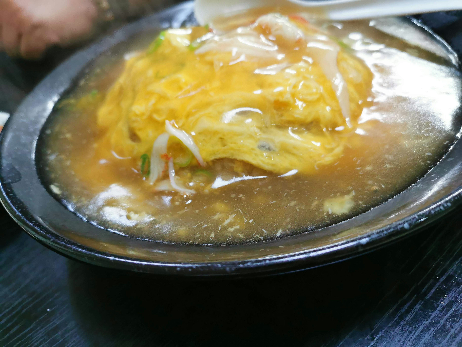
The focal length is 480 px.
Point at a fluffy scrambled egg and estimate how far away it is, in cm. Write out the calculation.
Location: (241, 95)
Edge pixels: (105, 101), (369, 92)
Size in pixels = sqrt((369 - 105)^2 + (101 - 92)^2) = 264 px
Real size: about 13.5 cm
Depth = focal length * real size / size in pixels = 480 * 13.5 / 264 = 24.5 cm
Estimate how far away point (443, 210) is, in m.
0.177
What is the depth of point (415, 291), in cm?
19.7
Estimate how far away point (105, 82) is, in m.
0.315
